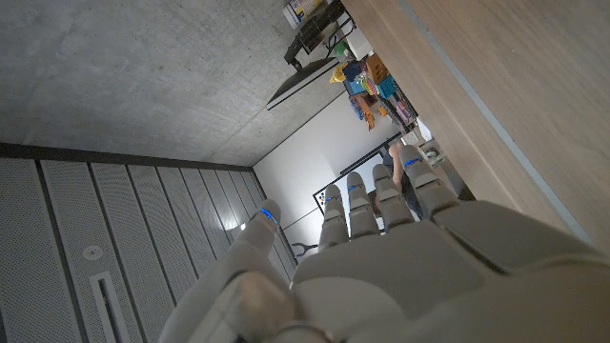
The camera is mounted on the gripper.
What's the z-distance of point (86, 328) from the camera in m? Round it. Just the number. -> 0.94
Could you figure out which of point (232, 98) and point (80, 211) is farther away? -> point (232, 98)
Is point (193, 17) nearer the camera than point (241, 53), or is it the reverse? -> point (193, 17)
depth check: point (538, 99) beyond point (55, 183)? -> No
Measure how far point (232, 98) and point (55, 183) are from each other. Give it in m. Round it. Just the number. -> 1.06
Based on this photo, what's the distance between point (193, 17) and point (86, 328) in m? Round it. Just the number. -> 1.38
